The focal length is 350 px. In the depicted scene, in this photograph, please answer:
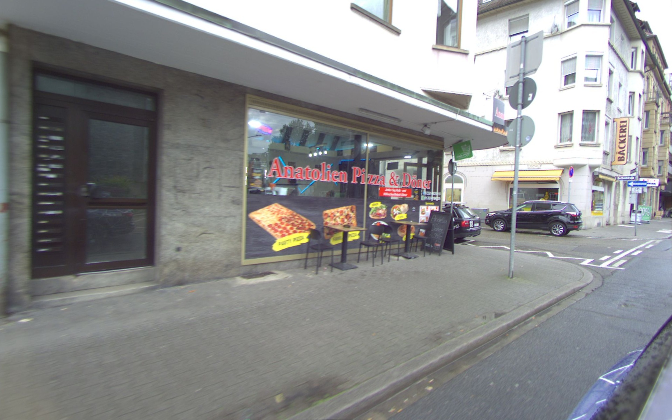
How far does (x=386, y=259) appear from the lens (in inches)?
294

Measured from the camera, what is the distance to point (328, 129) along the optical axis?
7.17 m

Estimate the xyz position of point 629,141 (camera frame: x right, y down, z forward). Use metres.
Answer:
(19.29, -4.03, 22.52)

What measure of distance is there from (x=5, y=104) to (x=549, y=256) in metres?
12.2

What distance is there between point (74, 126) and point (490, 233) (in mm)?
16528

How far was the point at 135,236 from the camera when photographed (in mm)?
4932

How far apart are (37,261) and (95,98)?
2.07 metres

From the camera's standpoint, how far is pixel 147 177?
5.00 meters

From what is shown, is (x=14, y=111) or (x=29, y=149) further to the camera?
(x=29, y=149)

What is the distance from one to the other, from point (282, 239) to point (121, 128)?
2.91 m

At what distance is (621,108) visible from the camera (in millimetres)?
23586

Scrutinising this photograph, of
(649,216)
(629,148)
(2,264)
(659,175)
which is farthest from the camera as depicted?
(659,175)

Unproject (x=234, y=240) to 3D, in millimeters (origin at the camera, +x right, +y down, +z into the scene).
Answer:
(-1532, 533, 5487)

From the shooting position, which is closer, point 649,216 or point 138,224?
point 138,224

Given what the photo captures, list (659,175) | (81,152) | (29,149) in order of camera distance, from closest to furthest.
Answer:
(29,149) → (81,152) → (659,175)

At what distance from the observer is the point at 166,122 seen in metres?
4.79

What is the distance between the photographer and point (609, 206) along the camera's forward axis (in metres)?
22.6

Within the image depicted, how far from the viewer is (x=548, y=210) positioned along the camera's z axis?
681 inches

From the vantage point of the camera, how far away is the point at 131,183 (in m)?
4.85

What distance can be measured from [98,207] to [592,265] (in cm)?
1096

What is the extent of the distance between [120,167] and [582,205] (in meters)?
22.9

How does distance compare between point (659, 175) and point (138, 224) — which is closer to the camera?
point (138, 224)

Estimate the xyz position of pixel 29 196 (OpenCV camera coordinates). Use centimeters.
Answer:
(-337, -10, 388)
